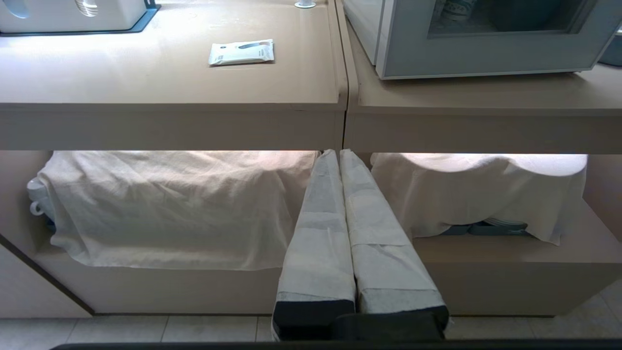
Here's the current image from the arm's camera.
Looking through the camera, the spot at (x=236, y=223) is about 84 cm away.
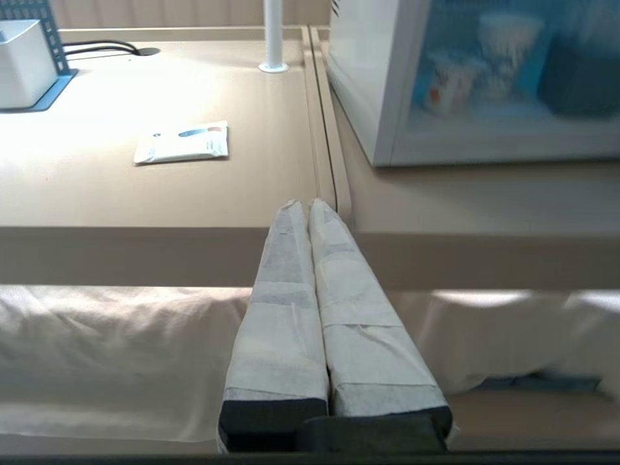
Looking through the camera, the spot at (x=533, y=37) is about 55 cm away.
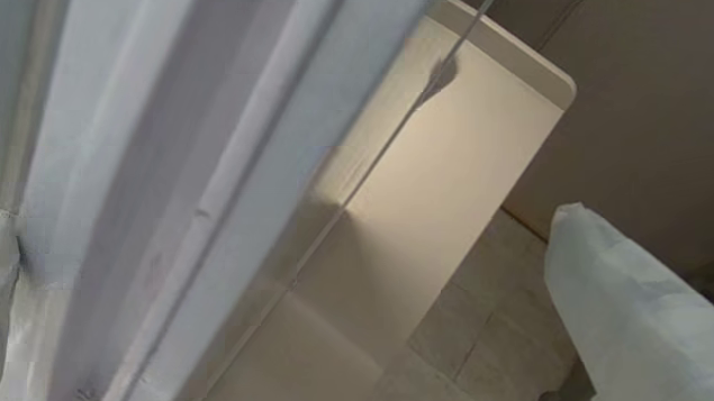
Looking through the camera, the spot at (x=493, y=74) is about 83 cm away.
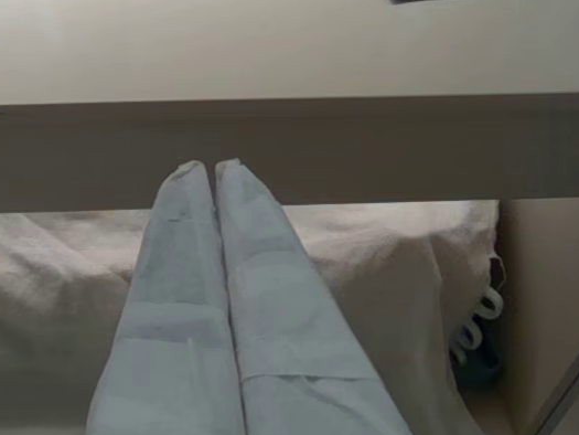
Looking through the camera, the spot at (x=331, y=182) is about 54 cm away.
